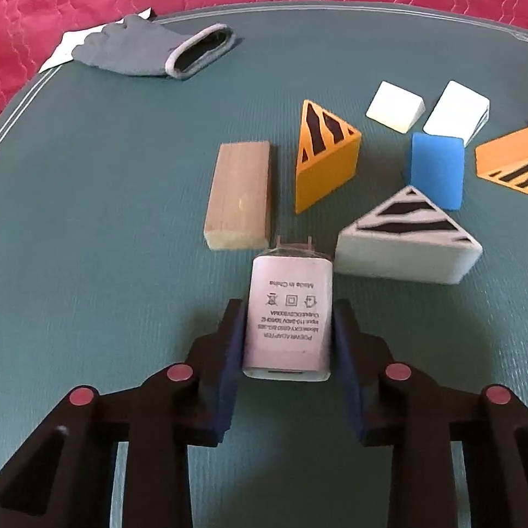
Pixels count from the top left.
Question: Which one's further back, the brown wooden block at (239, 214) or the grey fabric glove?
Answer: The grey fabric glove is further away.

Question: In this image, is the white charger at (291, 279) narrower than 4.3 cm?
Answer: Yes.

Question: the depth at the white charger at (291, 279)?
Answer: Somewhere near 11.7 cm.

Question: Distance, the brown wooden block at (239, 214) to the white charger at (291, 279)?
Answer: Around 4.3 cm.

Question: Is the breadth of the brown wooden block at (239, 214) smaller than 1.7 cm?
Answer: No.

